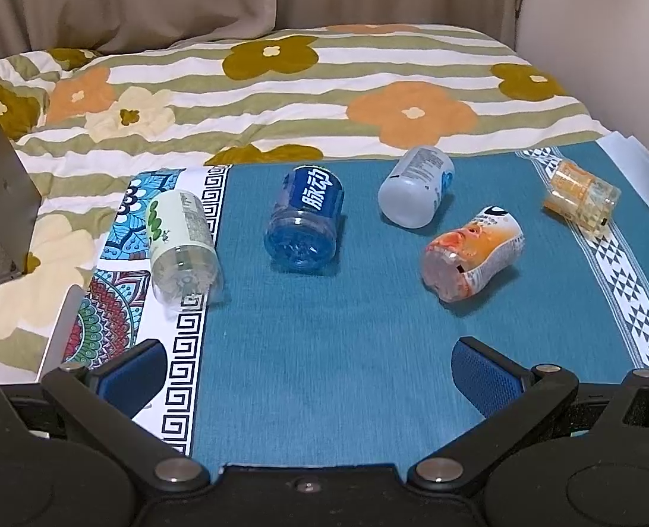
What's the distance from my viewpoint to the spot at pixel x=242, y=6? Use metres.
1.237
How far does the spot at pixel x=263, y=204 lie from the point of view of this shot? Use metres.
0.487
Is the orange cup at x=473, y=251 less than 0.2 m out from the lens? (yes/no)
No
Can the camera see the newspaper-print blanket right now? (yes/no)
No
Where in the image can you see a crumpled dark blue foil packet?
Can't see any crumpled dark blue foil packet
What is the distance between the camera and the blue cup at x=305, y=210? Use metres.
0.387
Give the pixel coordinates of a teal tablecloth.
x=318, y=352
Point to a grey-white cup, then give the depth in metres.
x=416, y=192, 0.413 m
